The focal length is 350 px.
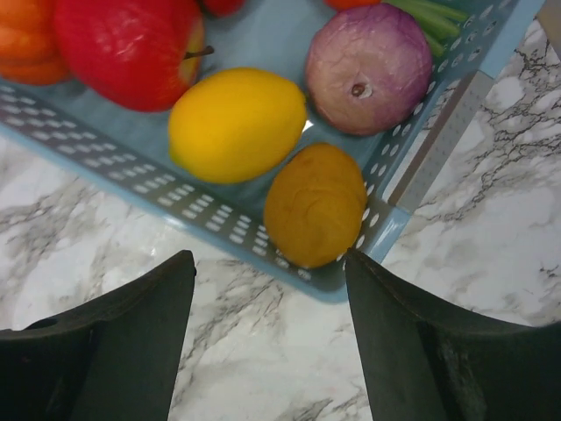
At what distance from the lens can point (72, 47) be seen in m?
0.173

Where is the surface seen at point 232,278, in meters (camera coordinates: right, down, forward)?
(-0.040, 0.052, 0.274)

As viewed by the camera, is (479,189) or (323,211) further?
(479,189)

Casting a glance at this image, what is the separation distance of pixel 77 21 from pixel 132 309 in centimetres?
15.7

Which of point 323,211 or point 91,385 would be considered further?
point 323,211

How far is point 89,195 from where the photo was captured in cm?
26.0

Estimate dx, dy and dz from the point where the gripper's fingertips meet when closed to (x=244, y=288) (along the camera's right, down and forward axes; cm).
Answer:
(-2.5, 4.1, 12.6)

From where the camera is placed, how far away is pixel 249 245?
196 mm

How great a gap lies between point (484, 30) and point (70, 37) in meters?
0.214

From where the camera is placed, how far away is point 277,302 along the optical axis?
0.278 metres

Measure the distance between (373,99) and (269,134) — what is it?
0.064 metres

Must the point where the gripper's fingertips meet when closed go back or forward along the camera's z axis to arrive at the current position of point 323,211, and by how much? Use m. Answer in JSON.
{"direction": "forward", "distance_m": 0.028}

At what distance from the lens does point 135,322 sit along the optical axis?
88mm

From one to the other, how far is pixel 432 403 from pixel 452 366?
1.8 cm

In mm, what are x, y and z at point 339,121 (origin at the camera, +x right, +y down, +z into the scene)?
(36, -58, 218)

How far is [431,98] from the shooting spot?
197 millimetres

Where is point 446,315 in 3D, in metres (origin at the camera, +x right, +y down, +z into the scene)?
(0.036, 0.023, 0.076)

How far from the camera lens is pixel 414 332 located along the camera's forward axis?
0.071m

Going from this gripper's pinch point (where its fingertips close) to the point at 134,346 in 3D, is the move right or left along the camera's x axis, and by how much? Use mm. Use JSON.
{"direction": "left", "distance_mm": 32}

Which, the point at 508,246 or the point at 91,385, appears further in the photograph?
the point at 508,246

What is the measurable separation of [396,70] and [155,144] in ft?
0.558

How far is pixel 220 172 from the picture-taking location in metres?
0.203

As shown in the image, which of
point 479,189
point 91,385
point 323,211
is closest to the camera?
point 91,385

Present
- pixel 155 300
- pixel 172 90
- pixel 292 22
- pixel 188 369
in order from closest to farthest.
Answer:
pixel 155 300, pixel 172 90, pixel 292 22, pixel 188 369

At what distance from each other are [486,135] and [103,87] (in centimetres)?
26.3

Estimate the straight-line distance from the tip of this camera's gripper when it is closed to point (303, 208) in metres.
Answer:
0.041

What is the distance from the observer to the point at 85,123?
0.811ft
